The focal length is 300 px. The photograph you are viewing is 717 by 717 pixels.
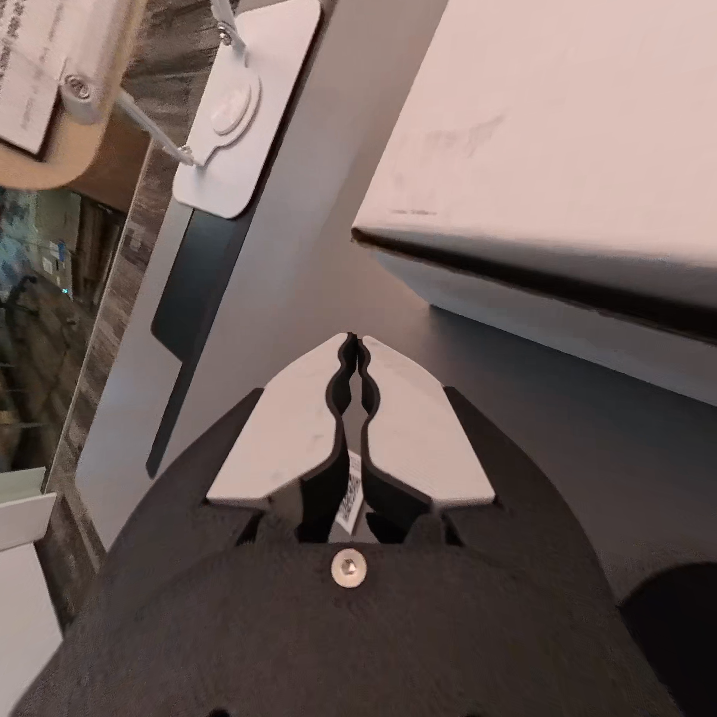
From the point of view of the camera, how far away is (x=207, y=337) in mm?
325

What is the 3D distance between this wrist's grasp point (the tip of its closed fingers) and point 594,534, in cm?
15.1

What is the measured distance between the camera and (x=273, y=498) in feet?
0.211

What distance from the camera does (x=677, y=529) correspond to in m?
0.134

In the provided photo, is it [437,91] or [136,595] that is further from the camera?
[437,91]

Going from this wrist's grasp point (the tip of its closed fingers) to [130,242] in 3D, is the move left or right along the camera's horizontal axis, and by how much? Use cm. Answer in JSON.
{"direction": "left", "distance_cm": 157.4}

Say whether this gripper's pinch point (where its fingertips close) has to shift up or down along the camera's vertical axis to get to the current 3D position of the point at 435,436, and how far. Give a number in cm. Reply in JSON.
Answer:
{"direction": "down", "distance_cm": 2.9}

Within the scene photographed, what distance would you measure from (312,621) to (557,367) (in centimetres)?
16.9

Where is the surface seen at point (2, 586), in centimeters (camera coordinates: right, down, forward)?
(-237.4, 151.8, 200.3)

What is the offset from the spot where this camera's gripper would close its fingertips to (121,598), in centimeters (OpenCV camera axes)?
(-3.8, 4.9, -9.4)

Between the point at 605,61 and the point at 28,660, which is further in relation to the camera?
the point at 28,660

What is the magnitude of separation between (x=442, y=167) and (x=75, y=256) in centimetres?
302.4

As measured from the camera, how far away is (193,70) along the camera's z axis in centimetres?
187.7

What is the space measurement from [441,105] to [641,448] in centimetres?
17.0

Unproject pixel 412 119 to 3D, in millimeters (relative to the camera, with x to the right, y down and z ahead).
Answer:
(18, -79, 100)

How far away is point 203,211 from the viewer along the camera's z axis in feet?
1.144

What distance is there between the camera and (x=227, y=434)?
0.079 metres

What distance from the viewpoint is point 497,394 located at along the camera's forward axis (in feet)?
0.581

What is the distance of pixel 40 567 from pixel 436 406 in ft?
11.428

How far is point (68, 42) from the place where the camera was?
0.601ft

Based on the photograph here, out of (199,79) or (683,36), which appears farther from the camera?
(199,79)

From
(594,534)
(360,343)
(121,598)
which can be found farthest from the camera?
(594,534)

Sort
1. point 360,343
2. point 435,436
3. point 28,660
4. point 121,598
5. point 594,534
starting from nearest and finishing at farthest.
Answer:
point 121,598
point 435,436
point 360,343
point 594,534
point 28,660

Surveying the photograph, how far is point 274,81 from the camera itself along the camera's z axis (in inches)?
12.13

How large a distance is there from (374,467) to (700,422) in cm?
16.2

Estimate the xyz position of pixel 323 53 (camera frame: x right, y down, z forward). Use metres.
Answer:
(-0.032, -0.285, 0.281)

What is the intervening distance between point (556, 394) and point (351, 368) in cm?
11.8
